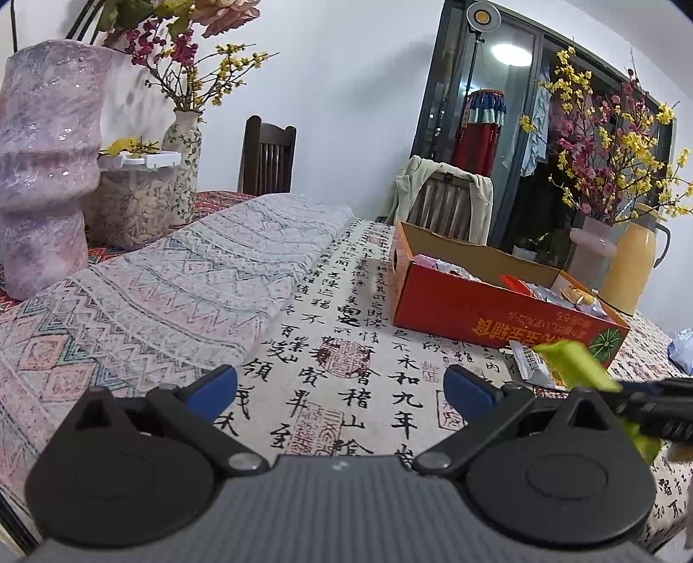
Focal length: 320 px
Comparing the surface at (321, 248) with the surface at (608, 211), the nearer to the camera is the surface at (321, 248).
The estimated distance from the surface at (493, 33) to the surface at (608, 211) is 2.01 meters.
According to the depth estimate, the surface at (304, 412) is 0.20 meters from the camera.
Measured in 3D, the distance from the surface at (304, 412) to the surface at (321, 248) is 0.30 meters.
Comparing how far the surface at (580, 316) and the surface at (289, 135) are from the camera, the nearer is the surface at (580, 316).
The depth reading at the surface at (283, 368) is 0.24 meters.
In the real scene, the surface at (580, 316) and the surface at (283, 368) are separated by 0.33 meters, point to point.
